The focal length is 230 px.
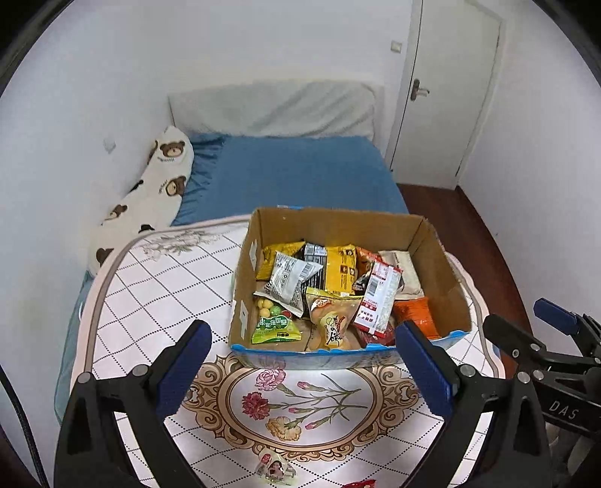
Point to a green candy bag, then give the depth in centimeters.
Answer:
(276,324), 33.6 centimeters

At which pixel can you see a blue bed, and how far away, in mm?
[296, 176], 1216 mm

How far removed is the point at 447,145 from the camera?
1654 mm

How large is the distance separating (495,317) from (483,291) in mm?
1697

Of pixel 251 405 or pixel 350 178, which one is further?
pixel 350 178

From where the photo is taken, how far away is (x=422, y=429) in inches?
10.08

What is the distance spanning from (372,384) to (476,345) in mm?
250

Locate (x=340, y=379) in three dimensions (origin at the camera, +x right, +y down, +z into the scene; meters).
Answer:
(0.058, 0.190, 0.311)

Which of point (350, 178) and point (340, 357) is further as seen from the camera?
point (350, 178)

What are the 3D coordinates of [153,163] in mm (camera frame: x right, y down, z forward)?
(-915, -562, 1104)

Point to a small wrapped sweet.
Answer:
[274,469]

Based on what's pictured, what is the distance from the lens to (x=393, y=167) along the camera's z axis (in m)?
1.888

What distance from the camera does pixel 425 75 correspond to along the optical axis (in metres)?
1.168

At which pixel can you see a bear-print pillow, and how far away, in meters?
(150, 198), 0.999 meters

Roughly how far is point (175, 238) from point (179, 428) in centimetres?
39.4

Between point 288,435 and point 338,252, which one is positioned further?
point 338,252

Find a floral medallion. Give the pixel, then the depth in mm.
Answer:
[300, 398], 292 mm

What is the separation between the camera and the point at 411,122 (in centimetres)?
152.2

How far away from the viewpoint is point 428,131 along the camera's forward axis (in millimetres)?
1573

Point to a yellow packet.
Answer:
[340, 268]

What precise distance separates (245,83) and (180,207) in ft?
3.258

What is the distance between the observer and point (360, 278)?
39.3cm

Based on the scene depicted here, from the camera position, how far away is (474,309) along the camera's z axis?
15.81 inches
